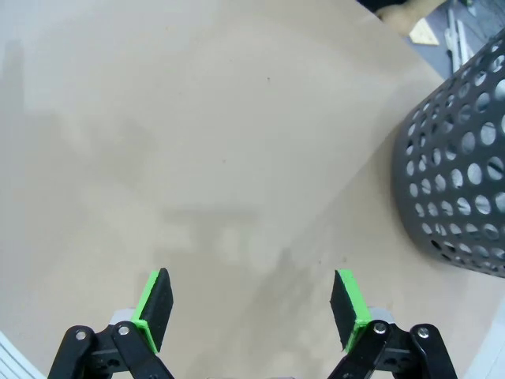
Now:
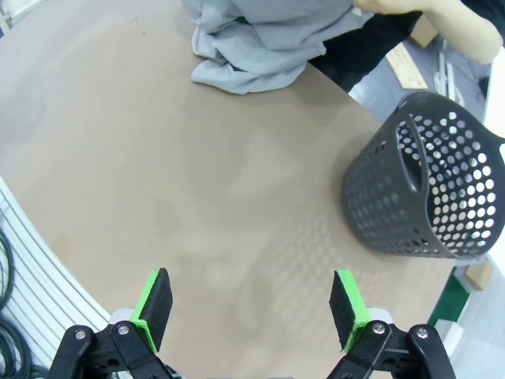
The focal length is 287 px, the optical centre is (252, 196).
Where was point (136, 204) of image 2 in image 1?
[51, 207]
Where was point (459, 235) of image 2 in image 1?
out of view
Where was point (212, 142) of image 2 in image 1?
[171, 90]
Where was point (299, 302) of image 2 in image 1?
[325, 350]
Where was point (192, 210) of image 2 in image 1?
[137, 212]
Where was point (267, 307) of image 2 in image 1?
[275, 363]
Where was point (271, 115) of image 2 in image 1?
[272, 44]
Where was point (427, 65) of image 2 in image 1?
[436, 20]
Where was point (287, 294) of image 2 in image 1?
[306, 342]
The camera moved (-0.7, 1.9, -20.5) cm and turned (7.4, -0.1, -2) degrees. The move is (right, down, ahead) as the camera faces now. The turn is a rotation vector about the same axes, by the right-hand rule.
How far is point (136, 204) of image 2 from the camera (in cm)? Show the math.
Same point in image 1: (51, 207)
Lens distortion: too large to triangulate
Estimated depth ≈ 42.5 cm
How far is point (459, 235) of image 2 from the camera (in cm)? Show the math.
Same point in image 1: out of view, so can't triangulate
Estimated depth ≈ 41.4 cm
